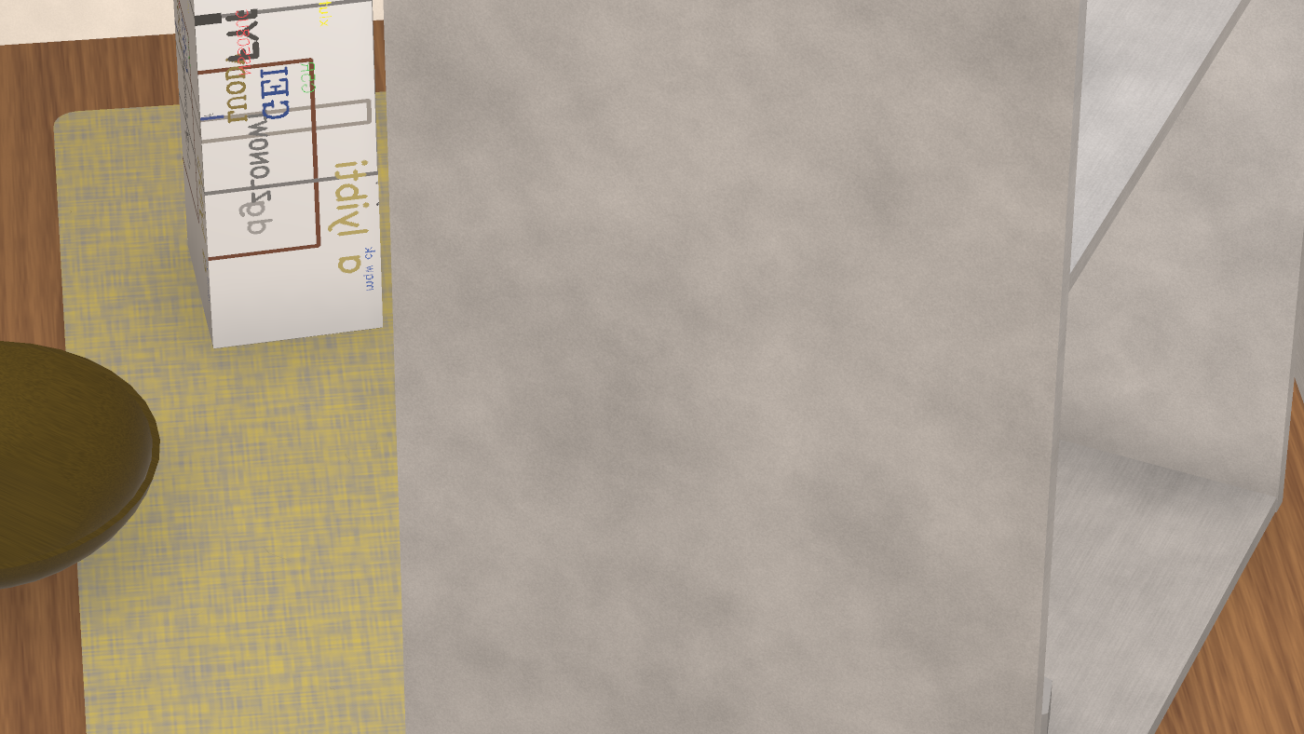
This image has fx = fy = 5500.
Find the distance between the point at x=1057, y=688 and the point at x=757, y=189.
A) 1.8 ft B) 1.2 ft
B
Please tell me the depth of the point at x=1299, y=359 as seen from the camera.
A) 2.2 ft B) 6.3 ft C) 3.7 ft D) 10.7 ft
D
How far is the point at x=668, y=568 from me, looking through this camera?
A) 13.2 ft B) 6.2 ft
B
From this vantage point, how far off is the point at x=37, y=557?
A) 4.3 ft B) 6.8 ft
B
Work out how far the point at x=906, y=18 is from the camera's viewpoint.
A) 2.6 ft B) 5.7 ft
B
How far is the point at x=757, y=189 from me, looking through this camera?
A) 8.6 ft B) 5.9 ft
B
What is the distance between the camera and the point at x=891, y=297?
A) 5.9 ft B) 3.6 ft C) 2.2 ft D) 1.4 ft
A
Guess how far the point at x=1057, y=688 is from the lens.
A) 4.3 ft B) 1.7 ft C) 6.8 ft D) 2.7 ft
C
